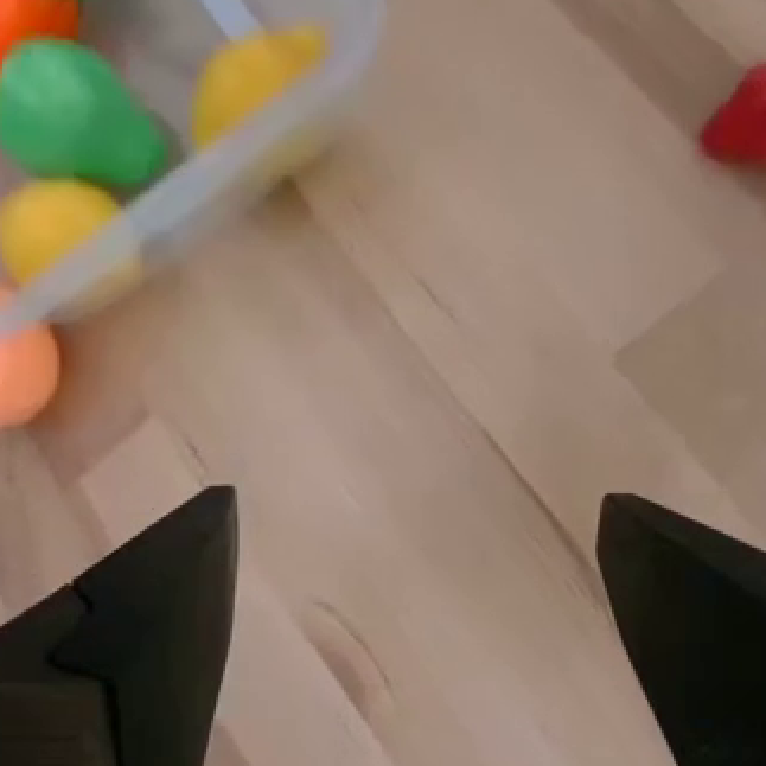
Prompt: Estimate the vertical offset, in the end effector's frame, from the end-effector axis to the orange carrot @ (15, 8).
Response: 8.9 cm up

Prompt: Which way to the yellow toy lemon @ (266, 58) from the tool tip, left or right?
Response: left

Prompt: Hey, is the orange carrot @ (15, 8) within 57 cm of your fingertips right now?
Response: yes

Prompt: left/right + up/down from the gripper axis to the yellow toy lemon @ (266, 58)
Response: 3.4 cm left, then 7.0 cm up

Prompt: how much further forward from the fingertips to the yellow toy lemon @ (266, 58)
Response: 16.9 cm

